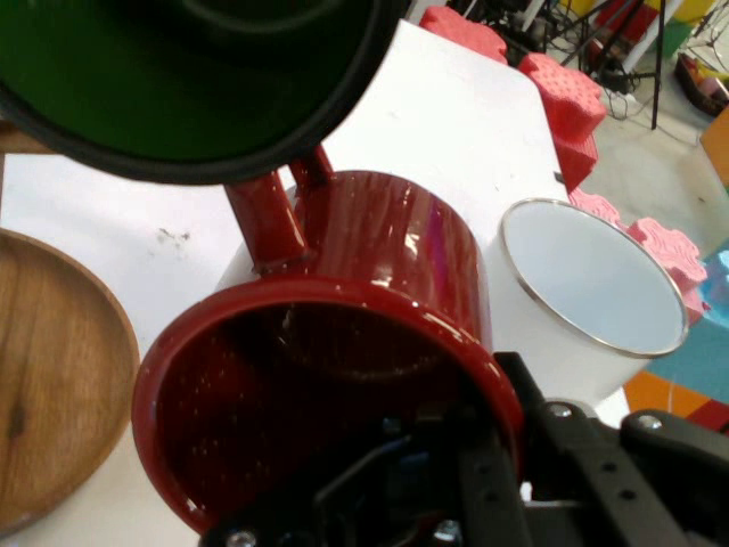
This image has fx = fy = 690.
What's the distance from my viewpoint to the spot at 605,190 (m)? Just the number.
=> 1.970
the depth at the spot at 627,353 (m)? Just the number.
=> 0.320
The spot at 617,274 and the spot at 170,155: which one is nearer to the camera?
=> spot at 170,155
Find out if the spot at 711,47 is farther than 2 meters from the camera
Return a boolean.
=> true
I'd like the distance from the camera to the spot at 440,48. In m, please. Just the number.
=> 0.720
What's the distance to the spot at 570,391 from the camera position (m)? Just the number.
=> 0.343
